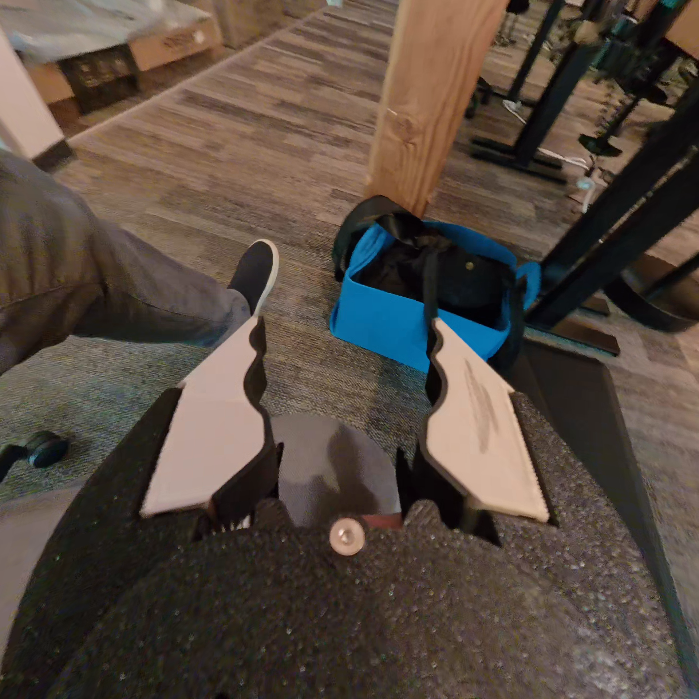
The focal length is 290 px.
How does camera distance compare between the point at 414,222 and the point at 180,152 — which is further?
the point at 180,152

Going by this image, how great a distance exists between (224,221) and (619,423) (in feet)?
4.73

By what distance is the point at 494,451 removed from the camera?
0.235ft

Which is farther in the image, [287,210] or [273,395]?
[287,210]

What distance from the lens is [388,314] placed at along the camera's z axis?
705 millimetres

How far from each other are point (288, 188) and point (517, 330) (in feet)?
3.60

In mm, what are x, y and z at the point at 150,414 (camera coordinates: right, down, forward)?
(-54, 18, 79)

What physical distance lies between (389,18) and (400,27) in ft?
13.24

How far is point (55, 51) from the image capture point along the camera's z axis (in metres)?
1.08

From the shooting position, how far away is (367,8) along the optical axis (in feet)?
10.84

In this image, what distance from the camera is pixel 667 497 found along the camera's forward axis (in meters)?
0.77

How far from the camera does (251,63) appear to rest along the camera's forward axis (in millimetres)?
1941

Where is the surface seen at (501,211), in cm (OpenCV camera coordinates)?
(73.4, -66.7, 141.5)

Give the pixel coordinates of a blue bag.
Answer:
(382,321)

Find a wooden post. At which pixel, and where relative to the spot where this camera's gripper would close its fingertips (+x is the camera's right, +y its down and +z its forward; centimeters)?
[423, 102], offset (15.8, -51.0, 47.0)

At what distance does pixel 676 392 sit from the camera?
0.97 meters

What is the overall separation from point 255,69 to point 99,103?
3.427 feet

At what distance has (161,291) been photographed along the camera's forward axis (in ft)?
1.41

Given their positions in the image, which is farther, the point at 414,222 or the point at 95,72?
the point at 95,72
